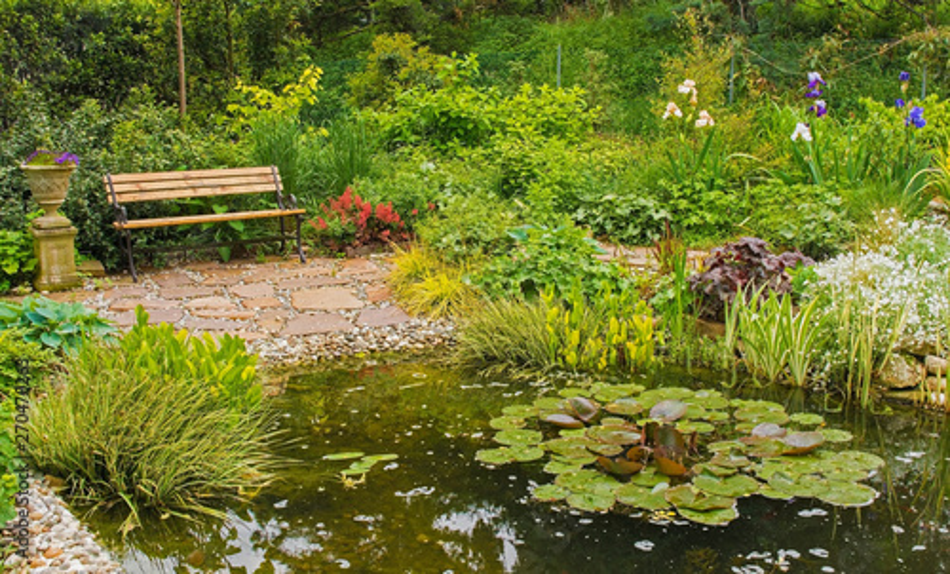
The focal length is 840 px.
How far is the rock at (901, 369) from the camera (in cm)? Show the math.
Opposite edges: (878, 373), (924, 372)
Physical size ≈ 24.8 cm
Apparent size = sqrt((924 - 878)^2 + (373 - 372)^2) = 46 px
Distance from the camera = focal length * physical size / apparent size = 840 * 24.8 / 46 = 452.9 cm
